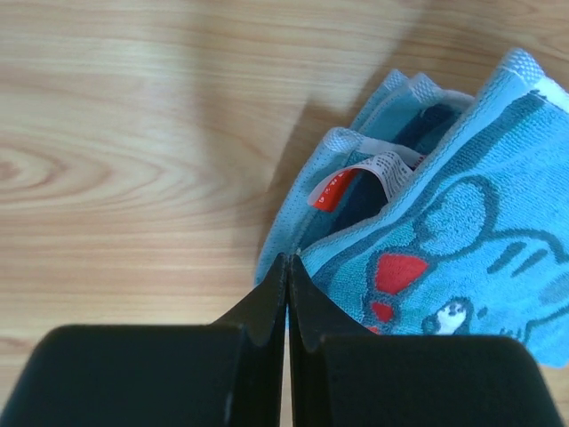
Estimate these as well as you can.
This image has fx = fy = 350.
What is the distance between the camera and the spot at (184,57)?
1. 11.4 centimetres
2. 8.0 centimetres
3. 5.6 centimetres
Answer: 1. 11.4 centimetres
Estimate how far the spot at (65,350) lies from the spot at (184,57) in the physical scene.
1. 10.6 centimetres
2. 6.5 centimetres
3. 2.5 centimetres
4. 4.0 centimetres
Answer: 1. 10.6 centimetres
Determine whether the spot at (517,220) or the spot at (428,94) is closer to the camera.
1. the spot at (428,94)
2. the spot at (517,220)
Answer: 1. the spot at (428,94)
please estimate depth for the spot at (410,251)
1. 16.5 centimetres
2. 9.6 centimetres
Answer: 1. 16.5 centimetres
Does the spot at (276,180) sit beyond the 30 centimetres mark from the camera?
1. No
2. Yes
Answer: 1. No
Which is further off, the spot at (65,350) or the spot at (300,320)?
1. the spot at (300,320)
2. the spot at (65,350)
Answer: 1. the spot at (300,320)
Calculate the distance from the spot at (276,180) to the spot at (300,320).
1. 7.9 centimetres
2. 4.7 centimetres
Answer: 1. 7.9 centimetres
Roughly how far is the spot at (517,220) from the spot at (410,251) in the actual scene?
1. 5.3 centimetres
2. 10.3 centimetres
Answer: 1. 5.3 centimetres
